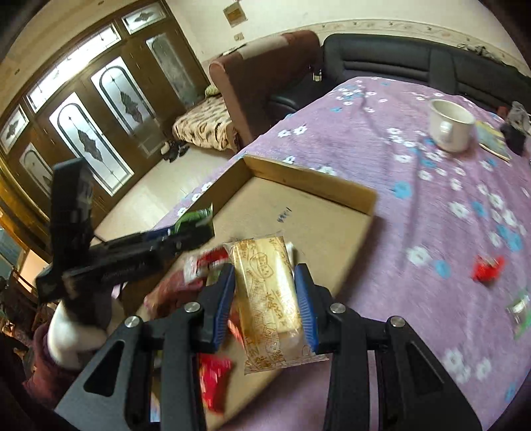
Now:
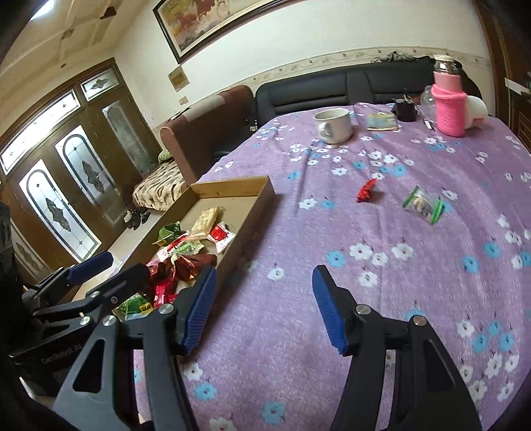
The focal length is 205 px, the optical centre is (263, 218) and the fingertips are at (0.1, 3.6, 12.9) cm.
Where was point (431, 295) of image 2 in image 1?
out of view
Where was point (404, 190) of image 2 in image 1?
[513, 276]
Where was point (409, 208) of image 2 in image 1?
[510, 311]
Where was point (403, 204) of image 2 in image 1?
[509, 304]
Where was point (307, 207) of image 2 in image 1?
[417, 263]
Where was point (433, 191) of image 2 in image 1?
out of view
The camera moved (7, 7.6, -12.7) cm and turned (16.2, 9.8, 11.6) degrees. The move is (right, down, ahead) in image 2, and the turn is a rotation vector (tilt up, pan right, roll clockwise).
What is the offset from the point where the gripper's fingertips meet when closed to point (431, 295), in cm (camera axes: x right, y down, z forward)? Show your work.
Same point in image 1: out of view, so can't triangulate
Depth ≈ 13.2 cm
Right of the camera ≈ 15.7 cm
Down from the camera ≈ 7.2 cm
From the fingertips = (right, down, depth) - fingertips = (15.7, 7.2, 13.2) - (0.1, 3.6, 12.9) = (15.6, 3.6, 0.3) cm
Is that point where the fingertips would close? no
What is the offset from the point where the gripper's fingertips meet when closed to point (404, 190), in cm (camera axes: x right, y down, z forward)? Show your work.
Same point in image 1: (513, 276)
Lens distortion: too large to triangulate
Depth ≈ 23.9 cm
Right of the camera ≈ 20.0 cm
Down from the camera ≈ -4.1 cm
From the fingertips = (right, down, depth) - fingertips = (20.0, -4.1, 23.9) - (0.1, 3.6, 12.9) = (19.9, -7.7, 11.0) cm
Is that point where the fingertips would close? no
